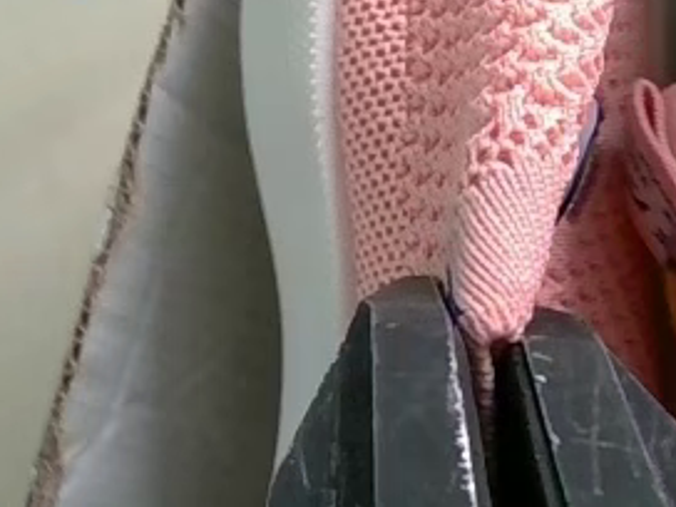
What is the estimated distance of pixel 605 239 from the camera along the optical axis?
0.356ft

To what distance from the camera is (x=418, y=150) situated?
99 mm

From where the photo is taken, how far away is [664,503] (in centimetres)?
6.2

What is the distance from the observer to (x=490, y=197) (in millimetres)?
91

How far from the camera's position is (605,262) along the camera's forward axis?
4.27 inches

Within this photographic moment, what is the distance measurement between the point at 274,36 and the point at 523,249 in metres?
0.038

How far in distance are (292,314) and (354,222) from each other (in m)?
0.015

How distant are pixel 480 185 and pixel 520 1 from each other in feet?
0.068

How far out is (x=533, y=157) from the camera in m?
0.093

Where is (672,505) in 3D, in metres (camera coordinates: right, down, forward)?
(0.022, 0.016, 0.062)

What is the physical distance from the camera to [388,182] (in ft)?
0.330

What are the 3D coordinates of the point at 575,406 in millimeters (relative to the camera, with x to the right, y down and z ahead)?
(17, 11, 70)

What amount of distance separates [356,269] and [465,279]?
0.018 meters

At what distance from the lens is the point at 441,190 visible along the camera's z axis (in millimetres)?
96

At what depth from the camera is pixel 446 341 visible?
0.257 ft

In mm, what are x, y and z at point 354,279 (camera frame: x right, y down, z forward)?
(2, 3, 103)
